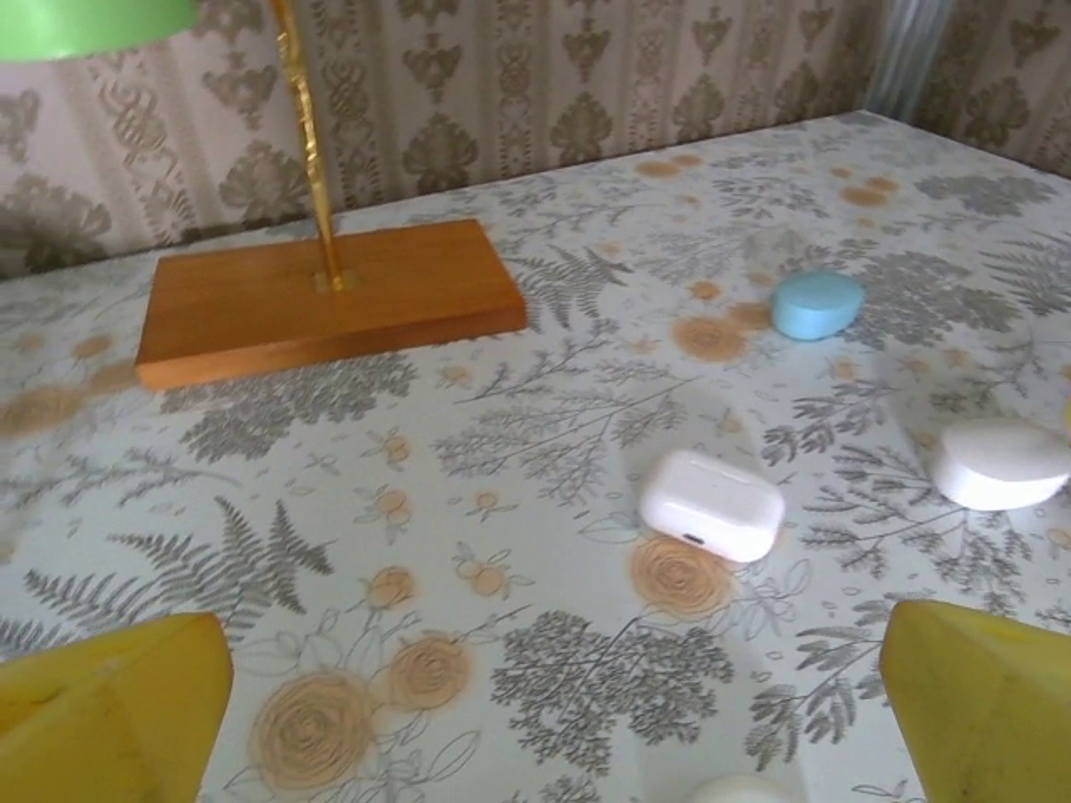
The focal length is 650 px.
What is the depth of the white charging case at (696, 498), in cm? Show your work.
True size ≈ 5.6 cm
Edge pixels: (648, 479), (777, 531)
Size in pixels = sqrt((777 - 648)^2 + (531 - 479)^2) = 139 px
Depth = focal length * true size / size in pixels = 650 * 5.6 / 139 = 26.2 cm
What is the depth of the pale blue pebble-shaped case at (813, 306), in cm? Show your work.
True size ≈ 5.3 cm
Edge pixels: (772, 306), (860, 306)
Size in pixels = 860 - 772 = 88 px
Depth = focal length * true size / size in pixels = 650 * 5.3 / 88 = 39.1 cm
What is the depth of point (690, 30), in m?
0.601
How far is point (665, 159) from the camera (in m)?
0.618
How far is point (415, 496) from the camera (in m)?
0.295
